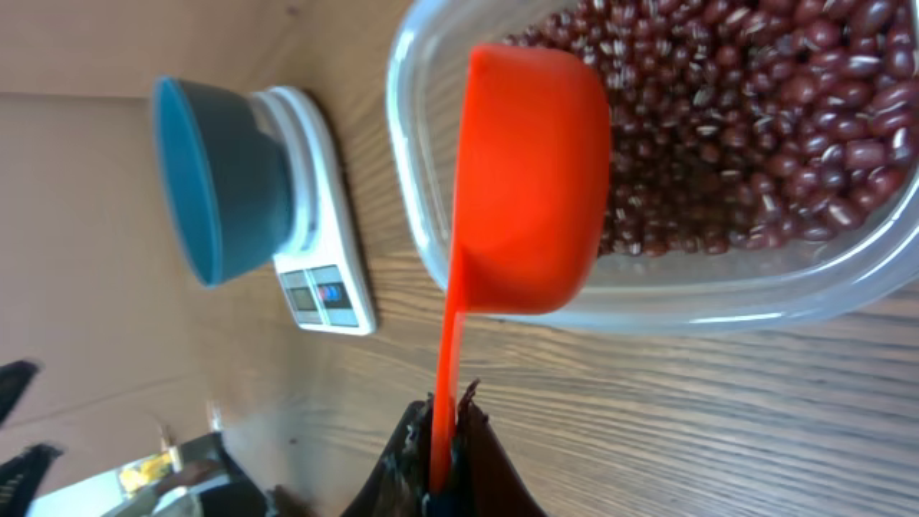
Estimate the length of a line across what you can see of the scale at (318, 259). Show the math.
True size: about 21.1 cm
Opposite edges: (276, 88), (334, 331)
Size in the image = sqrt((334 - 276)^2 + (331 - 88)^2) = 250 px
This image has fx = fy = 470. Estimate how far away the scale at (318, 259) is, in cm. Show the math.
Depth = focal length * true size / size in the image = 470 * 21.1 / 250 = 39.7 cm
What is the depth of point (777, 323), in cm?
15.9
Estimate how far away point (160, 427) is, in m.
1.029
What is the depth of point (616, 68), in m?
0.150
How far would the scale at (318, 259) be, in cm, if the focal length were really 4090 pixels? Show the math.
Depth = focal length * true size / size in the image = 4090 * 21.1 / 250 = 345.2 cm
